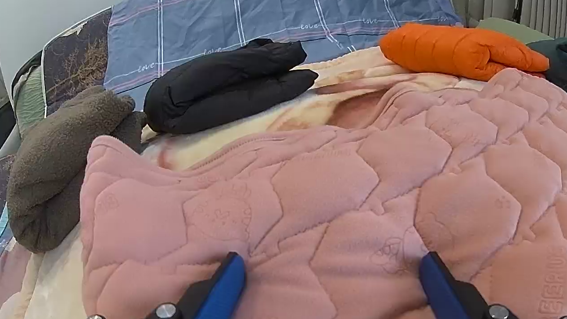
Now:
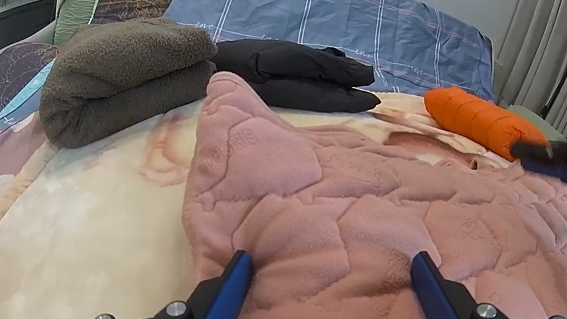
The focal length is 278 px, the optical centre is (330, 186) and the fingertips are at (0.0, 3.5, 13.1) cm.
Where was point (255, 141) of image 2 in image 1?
[116, 204]
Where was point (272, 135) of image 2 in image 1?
[133, 195]
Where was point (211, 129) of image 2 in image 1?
[84, 201]
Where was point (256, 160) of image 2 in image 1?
[116, 224]
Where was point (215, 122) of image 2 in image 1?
[85, 192]
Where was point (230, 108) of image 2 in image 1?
[98, 175]
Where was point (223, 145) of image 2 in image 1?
[90, 214]
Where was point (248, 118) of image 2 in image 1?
[113, 182]
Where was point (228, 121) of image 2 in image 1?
[94, 189]
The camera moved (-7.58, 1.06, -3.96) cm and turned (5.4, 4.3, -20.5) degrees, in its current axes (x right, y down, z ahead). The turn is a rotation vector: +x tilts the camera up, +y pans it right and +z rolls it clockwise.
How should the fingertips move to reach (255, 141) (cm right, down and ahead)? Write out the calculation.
Match in image 1: (116, 204)
Lens distortion: too large to triangulate
Depth ≈ 14.6 cm
Right of the camera ≈ -4.1 cm
Down from the camera ≈ -2.4 cm
Offset = (right, down, depth) - fingertips = (-4.1, -2.4, 14.6) - (0.0, 3.5, 13.1) = (-4.1, -5.9, 1.5) cm
Between the fingers? no
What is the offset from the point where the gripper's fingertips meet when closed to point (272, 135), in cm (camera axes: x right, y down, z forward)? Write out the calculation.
Match in image 1: (133, 195)
Lens distortion: too large to triangulate
Depth ≈ 15.3 cm
Right of the camera = (x - centre x) · depth / focal length = (272 - 330) · 15.3 / 278 = -3.2 cm
Down from the camera = (y - centre y) · depth / focal length = (135 - 186) · 15.3 / 278 = -2.8 cm
Offset = (right, down, depth) - fingertips = (-3.2, -2.8, 15.3) - (0.0, 3.5, 13.1) = (-3.2, -6.3, 2.2) cm
Between the fingers? no
